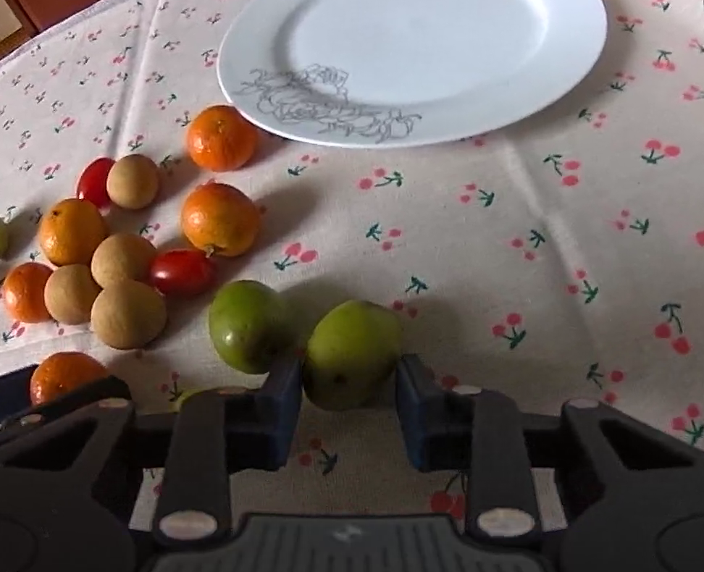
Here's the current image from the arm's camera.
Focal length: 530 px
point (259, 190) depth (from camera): 23.5 cm
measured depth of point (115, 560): 5.0 cm
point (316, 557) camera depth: 5.4 cm
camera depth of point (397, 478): 15.7 cm
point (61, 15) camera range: 37.5 cm
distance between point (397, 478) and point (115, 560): 11.8 cm
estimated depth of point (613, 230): 17.9 cm
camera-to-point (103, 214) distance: 25.4 cm
